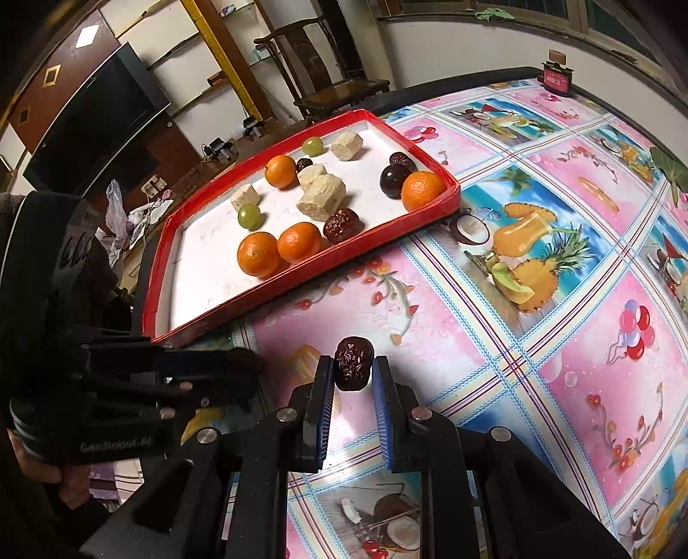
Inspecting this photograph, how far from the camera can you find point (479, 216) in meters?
0.185

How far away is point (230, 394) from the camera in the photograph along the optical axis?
0.439 ft

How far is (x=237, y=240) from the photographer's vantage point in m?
0.250

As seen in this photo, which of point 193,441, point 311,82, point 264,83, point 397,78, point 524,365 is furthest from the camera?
point 397,78

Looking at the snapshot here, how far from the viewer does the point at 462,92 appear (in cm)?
30.2

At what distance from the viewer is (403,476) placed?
120 mm

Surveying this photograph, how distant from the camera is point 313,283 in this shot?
7.85 inches

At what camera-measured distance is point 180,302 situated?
0.776 feet

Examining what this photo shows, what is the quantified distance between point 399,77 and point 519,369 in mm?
2219

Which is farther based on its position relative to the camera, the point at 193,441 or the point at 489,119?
the point at 489,119

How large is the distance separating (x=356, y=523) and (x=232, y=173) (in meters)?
0.371

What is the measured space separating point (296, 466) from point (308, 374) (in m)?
0.100

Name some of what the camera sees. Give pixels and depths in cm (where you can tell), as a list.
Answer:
- dark screen [99,125]
- red-rimmed white tray [374,235]: 17.1 cm
- wooden chair [336,86]: 124.1 cm
- dark plum [393,179]: 19.9 cm
- small red box [557,78]

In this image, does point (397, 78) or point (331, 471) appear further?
point (397, 78)

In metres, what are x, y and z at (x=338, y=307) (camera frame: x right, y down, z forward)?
(-0.009, 0.008, 0.183)

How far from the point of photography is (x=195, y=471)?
0.161 ft

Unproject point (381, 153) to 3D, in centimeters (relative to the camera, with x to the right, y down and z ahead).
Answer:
(3.3, -15.2, 25.2)

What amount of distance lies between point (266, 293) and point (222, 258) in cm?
10.1
